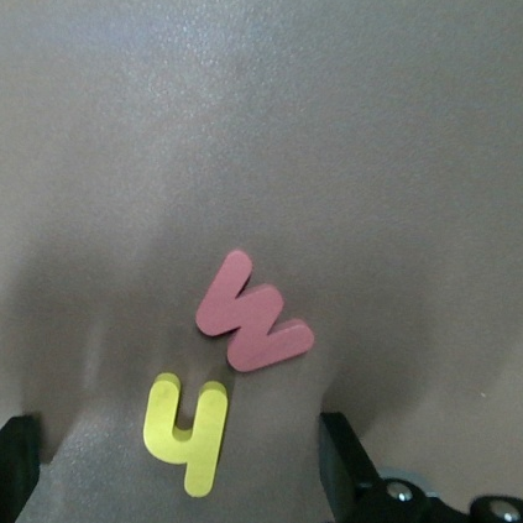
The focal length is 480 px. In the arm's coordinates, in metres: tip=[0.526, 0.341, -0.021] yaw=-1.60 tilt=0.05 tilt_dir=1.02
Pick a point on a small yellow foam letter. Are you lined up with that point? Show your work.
Small yellow foam letter: pixel (195, 448)
Spot straight below the gripper: (178, 420)
Error right in the picture ≈ 0.007 m
Error up in the picture ≈ 0.002 m
Picture right, in the arm's axes = (cos(yaw), sin(yaw)) = (cos(-1.60), sin(-1.60)) = (-0.029, -1.000)
Picture up, in the arm's axes = (-sin(yaw), cos(yaw)) = (1.000, -0.029)
Move = error right · picture right + error up · picture up = 0.007 · (-0.029, -1.000) + 0.002 · (1.000, -0.029) = (0.002, -0.007) m
Target = tip + move = (0.526, 0.341) + (0.002, -0.007) = (0.528, 0.334) m
Length of the move = √(0.002² + (-0.007)²) = 0.007 m
Lined up (within 0.02 m)? 0.007 < 0.02, so yes
